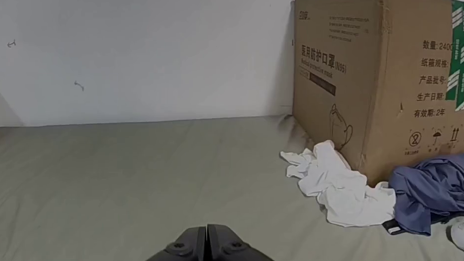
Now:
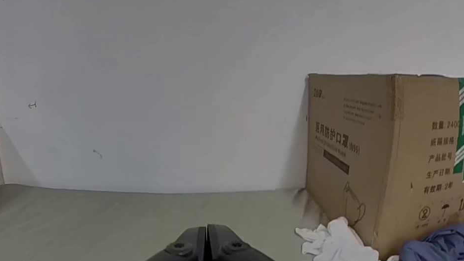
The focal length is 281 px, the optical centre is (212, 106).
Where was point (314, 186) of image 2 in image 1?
[300, 112]
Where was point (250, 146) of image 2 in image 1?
[234, 70]
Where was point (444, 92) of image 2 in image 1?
[436, 11]
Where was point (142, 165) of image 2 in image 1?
[124, 94]
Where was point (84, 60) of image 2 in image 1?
out of view
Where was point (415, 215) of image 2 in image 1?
[405, 140]
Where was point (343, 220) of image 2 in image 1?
[329, 143]
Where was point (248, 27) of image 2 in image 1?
out of view
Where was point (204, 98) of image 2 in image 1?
[185, 21]
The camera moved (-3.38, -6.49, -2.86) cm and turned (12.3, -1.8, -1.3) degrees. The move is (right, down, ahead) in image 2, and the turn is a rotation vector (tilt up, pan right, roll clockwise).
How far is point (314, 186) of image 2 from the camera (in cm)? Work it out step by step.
Same point in image 1: (300, 112)
Lens distortion: too large to triangulate
Depth by eye: about 105.5 cm
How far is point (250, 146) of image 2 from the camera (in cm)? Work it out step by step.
Same point in image 1: (234, 70)
Lens distortion: small
Without the rotation = (234, 70) rotated by (-12.3, 1.8, 1.3) degrees = (243, 131)
Parallax in y = 131 - 146 = -15 px
Pixels from centre = 131 - 106 = 25 px
Depth = (focal length * move down - pixels from centre * move ahead) / parallax = (281 * (-6.49) - 25 * (-2.86)) / (-15) = (-1823.69 - (-71.5)) / (-15) = -1752.19 / (-15) = 116.8 cm
